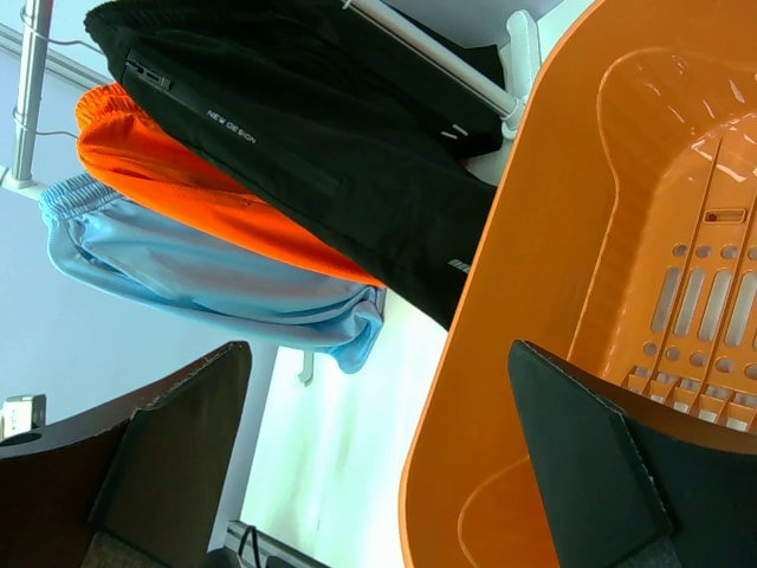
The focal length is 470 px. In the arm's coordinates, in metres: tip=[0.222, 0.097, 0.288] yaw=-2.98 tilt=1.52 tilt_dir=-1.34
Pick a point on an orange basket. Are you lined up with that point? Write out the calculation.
Orange basket: pixel (616, 260)
Where the gripper would land, going straight down: (725, 468)
Gap right in the picture ≈ -0.006 m
Gap up in the picture ≈ 0.151 m
Picture right, in the arm's axes = (cos(yaw), sin(yaw)) = (cos(-2.98), sin(-2.98)) = (-0.987, -0.161)
Picture up, in the arm's axes = (-sin(yaw), cos(yaw)) = (0.161, -0.987)
Move = gap right * picture right + gap up * picture up = -0.006 * (-0.987, -0.161) + 0.151 * (0.161, -0.987) = (0.030, -0.148) m
New position = tip + move = (0.222, 0.097) + (0.030, -0.148) = (0.252, -0.051) m
Length of the move = sqrt(0.030^2 + (-0.148)^2) = 0.151 m
Lined up (within 0.02 m)? 0.151 >= 0.02, so no
